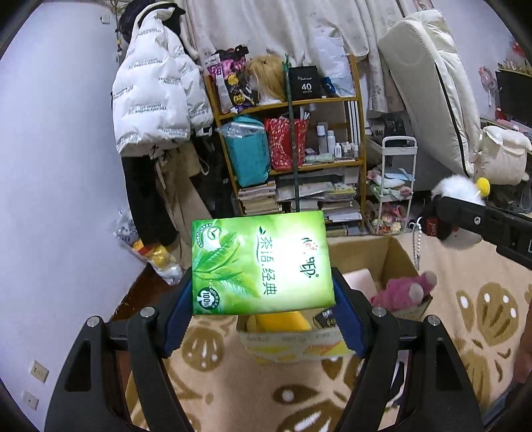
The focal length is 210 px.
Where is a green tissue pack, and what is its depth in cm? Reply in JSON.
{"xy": [261, 264], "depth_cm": 9.5}
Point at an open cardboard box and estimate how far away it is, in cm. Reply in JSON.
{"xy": [396, 253], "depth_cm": 27.8}
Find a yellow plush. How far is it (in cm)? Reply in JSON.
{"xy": [279, 321], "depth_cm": 24.9}
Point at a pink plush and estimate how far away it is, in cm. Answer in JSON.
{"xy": [404, 292], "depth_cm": 17.1}
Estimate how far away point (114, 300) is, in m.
0.808
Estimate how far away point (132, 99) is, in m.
0.489
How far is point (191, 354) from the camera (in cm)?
29.4
